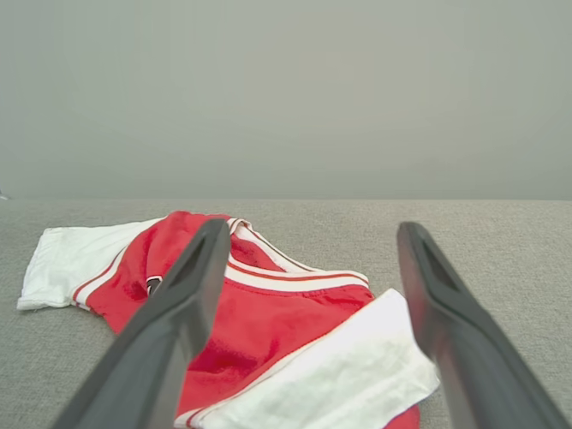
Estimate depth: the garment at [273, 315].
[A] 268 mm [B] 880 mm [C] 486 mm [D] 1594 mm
A
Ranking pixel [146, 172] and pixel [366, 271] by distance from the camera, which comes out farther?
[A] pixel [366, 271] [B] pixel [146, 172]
B
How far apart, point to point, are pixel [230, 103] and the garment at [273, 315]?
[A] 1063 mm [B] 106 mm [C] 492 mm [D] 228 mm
C
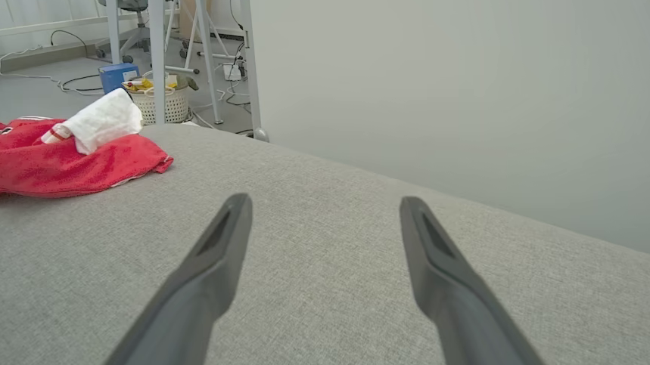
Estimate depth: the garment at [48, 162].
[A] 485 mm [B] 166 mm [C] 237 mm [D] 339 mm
D
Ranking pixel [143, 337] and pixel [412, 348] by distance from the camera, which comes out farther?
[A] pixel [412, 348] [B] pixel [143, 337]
A
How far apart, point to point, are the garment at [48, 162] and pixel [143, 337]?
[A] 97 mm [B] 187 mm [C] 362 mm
C
